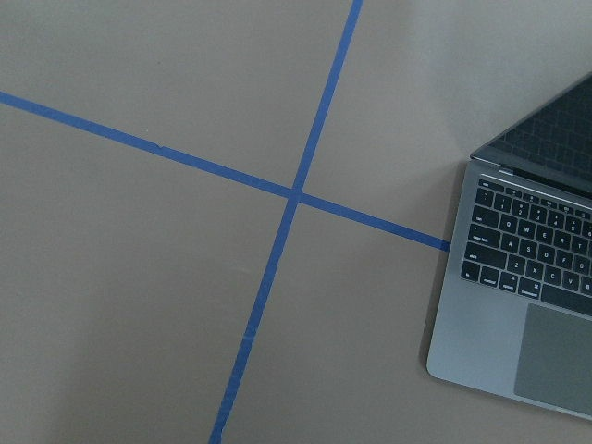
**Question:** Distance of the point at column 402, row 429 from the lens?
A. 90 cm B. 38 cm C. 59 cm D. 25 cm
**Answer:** B. 38 cm

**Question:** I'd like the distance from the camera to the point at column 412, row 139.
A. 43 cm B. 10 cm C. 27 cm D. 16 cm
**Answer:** A. 43 cm

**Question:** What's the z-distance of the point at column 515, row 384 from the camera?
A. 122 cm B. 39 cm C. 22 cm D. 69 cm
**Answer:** B. 39 cm

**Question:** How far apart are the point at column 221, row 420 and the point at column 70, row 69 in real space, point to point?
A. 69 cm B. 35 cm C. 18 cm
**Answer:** B. 35 cm

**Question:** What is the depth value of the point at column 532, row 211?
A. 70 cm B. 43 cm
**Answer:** B. 43 cm

